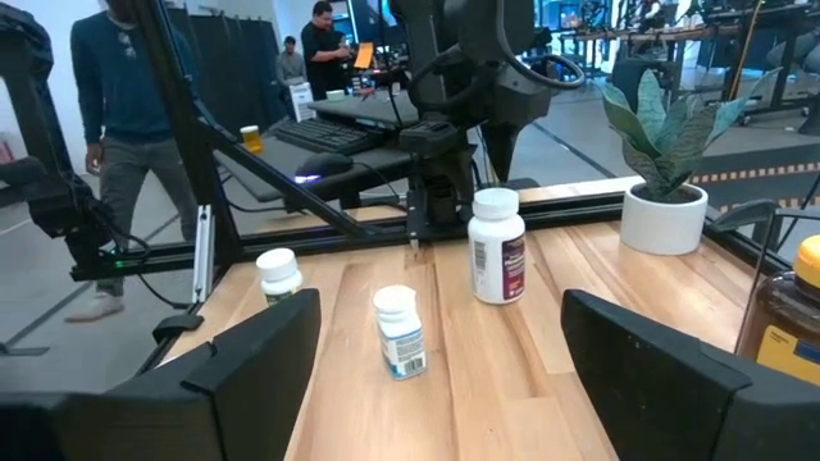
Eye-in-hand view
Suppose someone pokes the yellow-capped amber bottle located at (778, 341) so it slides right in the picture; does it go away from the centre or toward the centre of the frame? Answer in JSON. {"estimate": "away from the centre"}
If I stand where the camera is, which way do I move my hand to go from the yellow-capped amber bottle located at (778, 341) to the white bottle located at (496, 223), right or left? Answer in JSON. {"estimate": "left"}
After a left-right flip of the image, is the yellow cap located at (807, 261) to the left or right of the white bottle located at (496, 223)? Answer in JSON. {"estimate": "left"}
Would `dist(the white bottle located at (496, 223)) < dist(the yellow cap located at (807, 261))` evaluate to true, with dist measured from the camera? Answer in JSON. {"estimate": "no"}
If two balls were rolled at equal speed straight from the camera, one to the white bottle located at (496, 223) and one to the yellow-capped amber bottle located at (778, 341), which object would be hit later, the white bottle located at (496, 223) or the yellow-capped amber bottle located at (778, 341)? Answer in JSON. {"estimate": "the white bottle"}
